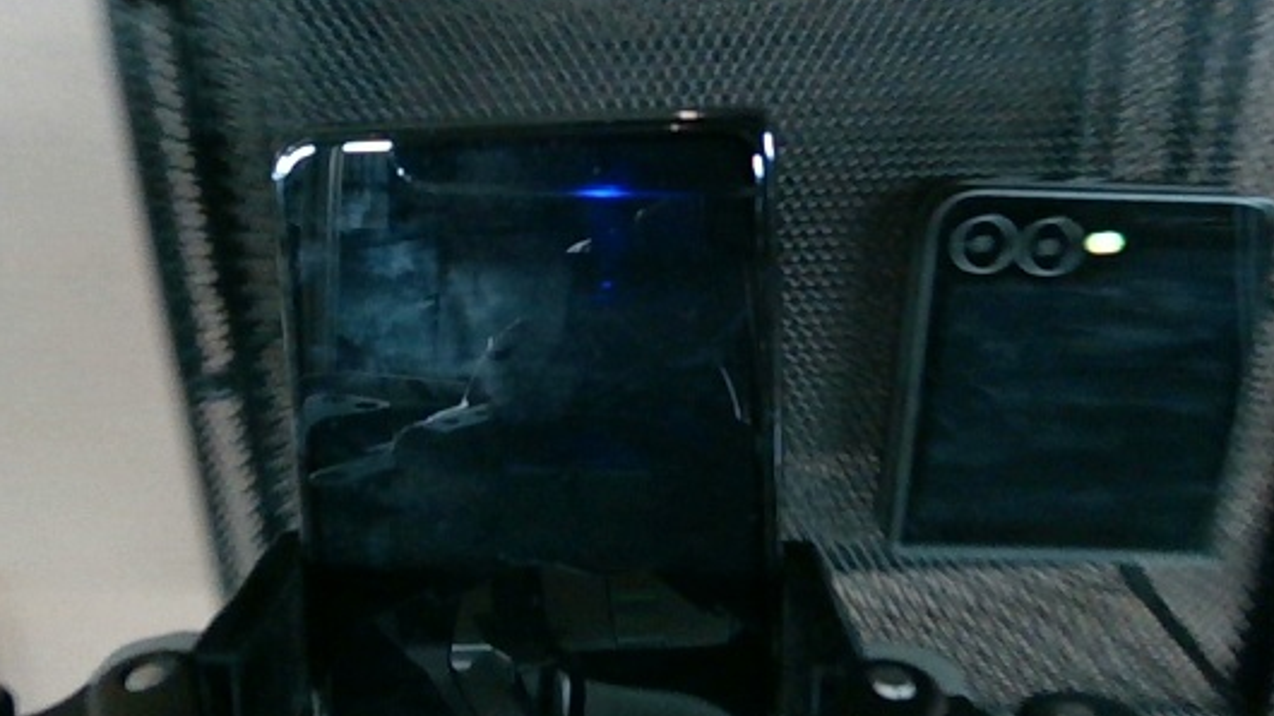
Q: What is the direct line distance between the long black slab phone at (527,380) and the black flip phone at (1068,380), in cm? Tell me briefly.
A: 11.6 centimeters or so.
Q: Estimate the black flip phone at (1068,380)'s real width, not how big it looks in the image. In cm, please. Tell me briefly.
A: About 7.2 centimeters.
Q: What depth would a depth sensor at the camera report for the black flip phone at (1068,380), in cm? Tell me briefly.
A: The black flip phone at (1068,380) sits about 19.0 centimeters away.
